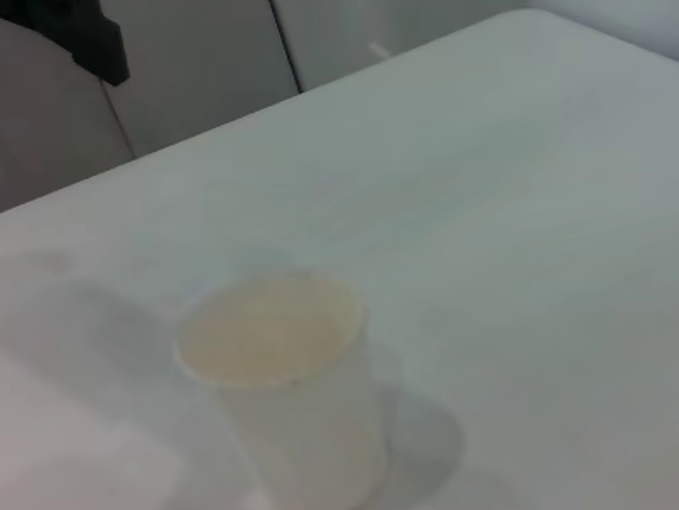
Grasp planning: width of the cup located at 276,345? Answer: roughly 5.5 centimeters
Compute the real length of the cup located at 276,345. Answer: roughly 9.8 centimeters
